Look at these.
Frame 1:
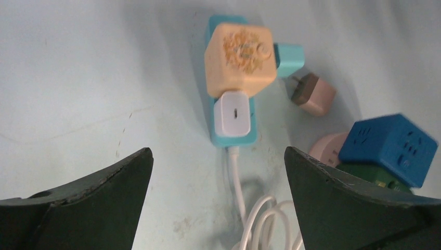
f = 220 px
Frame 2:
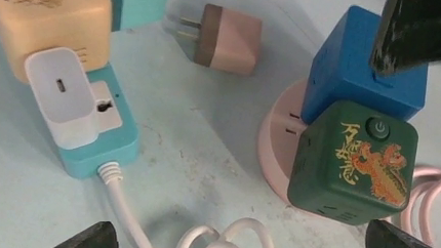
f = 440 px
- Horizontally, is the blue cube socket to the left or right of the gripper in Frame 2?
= right
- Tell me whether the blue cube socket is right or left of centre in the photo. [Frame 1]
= right
